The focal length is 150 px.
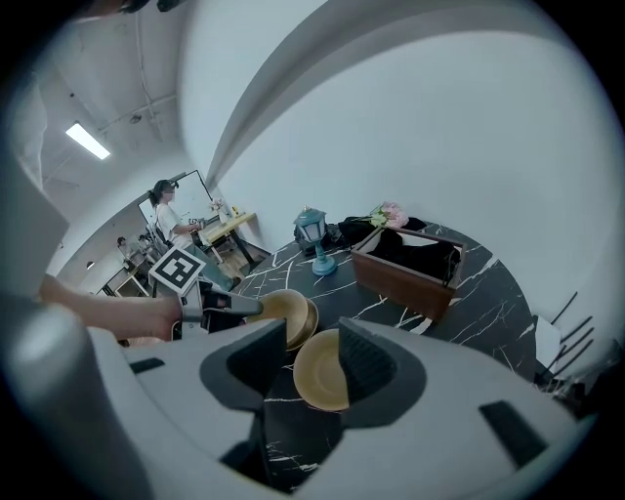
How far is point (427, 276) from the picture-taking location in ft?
0.60

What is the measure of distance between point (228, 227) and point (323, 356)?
1.74 meters

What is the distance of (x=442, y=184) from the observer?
35.7cm

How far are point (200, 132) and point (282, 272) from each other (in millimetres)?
1922

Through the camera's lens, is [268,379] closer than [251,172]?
Yes

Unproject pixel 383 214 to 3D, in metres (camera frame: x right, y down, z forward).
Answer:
(0.228, -0.106, 0.430)

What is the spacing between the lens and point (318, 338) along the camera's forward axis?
0.708 feet

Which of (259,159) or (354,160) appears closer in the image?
(354,160)

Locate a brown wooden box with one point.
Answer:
(406, 264)

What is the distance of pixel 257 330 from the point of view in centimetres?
7.3

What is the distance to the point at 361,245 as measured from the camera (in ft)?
1.02

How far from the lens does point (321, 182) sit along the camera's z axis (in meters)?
0.73

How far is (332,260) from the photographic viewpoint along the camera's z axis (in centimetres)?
42.3

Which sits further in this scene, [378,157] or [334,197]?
[334,197]

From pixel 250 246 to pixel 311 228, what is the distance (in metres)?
2.65

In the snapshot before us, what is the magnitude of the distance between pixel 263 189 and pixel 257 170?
17.5 cm

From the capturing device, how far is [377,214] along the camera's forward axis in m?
0.46

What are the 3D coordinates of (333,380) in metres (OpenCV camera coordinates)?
(0.035, 0.205, 0.180)

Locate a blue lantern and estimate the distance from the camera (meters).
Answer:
[314, 239], 0.362 meters
